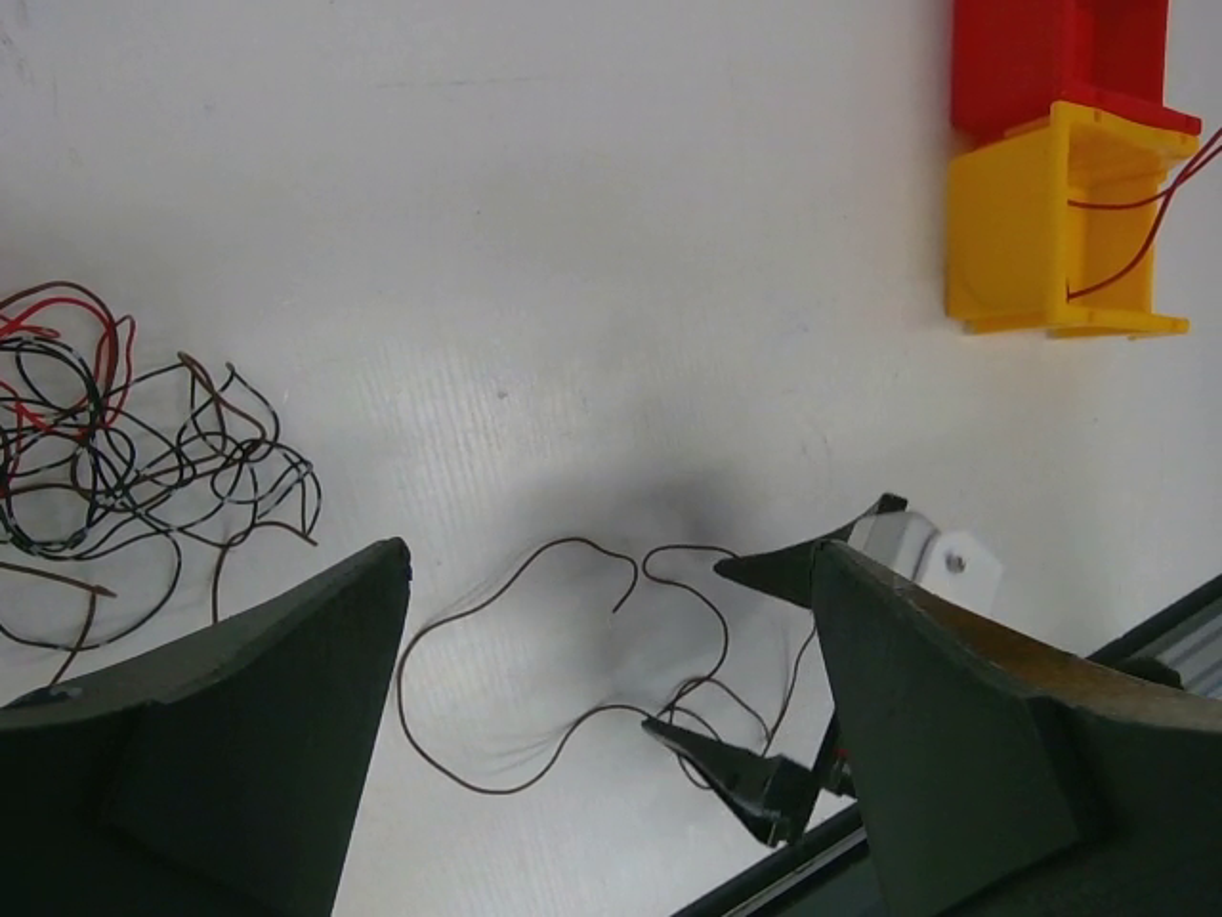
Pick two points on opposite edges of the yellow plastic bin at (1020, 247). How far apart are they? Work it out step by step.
Actual span: about 12.4 cm
Edge pixels: (1065, 335), (1076, 106)
Apparent span = sqrt((1076 - 1065)^2 + (335 - 106)^2) = 229 px
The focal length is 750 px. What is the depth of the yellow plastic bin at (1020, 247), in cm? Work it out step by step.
Distance from the camera = focal length * actual span / apparent span = 750 * 12.4 / 229 = 40.6 cm
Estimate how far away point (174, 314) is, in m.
0.29
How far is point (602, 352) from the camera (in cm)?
37.0
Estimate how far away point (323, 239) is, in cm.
30.9
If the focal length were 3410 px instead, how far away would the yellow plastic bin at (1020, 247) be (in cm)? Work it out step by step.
Distance from the camera = focal length * actual span / apparent span = 3410 * 12.4 / 229 = 184.6 cm
